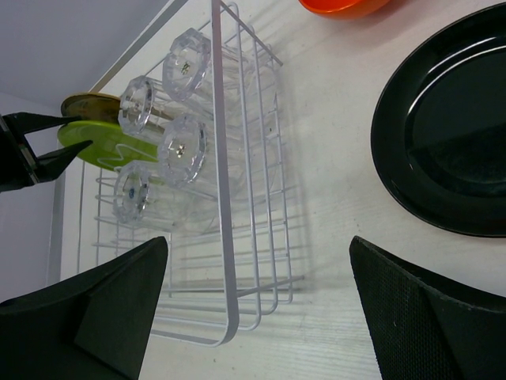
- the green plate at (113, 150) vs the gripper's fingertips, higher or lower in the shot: Higher.
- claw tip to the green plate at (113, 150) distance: 35.4 cm.
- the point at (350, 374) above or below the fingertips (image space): Below.
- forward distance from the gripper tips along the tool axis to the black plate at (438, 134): 9.8 cm.
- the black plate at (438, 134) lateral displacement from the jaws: 13.3 cm to the right.
